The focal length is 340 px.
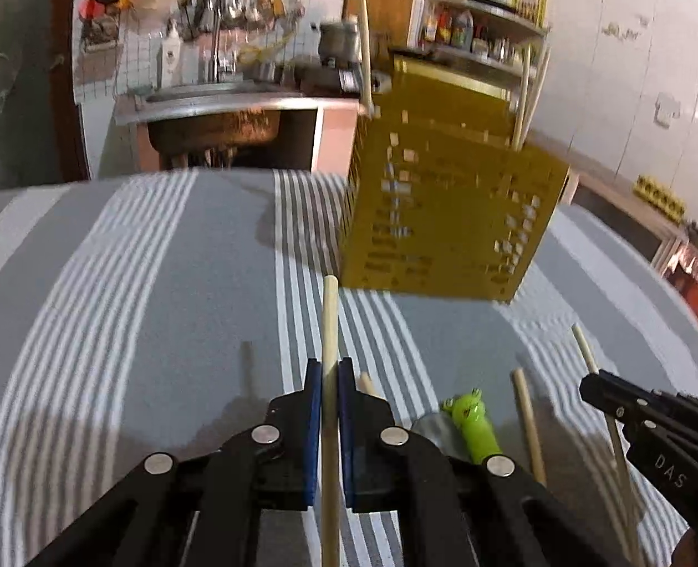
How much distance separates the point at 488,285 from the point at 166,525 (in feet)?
0.87

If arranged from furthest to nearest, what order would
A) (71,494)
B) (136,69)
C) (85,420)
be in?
1. (136,69)
2. (85,420)
3. (71,494)

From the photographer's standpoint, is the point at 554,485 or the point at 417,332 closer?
the point at 554,485

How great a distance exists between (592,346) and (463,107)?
233 mm

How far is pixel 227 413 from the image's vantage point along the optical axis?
160 mm

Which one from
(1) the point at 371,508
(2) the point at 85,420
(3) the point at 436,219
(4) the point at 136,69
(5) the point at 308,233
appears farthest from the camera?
(4) the point at 136,69

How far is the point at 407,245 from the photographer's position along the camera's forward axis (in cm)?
23.7

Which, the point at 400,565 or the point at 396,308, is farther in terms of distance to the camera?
the point at 396,308

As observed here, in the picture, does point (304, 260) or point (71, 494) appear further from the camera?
point (304, 260)

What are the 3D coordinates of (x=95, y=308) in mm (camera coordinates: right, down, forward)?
(-174, 18, 189)

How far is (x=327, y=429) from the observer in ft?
0.35

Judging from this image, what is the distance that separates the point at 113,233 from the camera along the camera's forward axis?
0.25 meters

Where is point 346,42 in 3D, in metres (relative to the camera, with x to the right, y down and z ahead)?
(0.006, -0.912, 1.065)

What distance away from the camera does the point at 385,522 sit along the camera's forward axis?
0.426 feet

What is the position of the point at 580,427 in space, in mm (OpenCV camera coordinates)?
(160, 97, 179)

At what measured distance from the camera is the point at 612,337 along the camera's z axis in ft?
0.84

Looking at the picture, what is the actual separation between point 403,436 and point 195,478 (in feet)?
0.17

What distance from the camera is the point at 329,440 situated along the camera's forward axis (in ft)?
0.35

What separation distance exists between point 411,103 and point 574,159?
1.49 metres

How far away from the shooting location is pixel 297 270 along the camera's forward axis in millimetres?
261

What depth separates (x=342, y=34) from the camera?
41.15 inches

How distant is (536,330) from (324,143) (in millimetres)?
1026

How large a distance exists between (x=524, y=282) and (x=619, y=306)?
0.14 meters
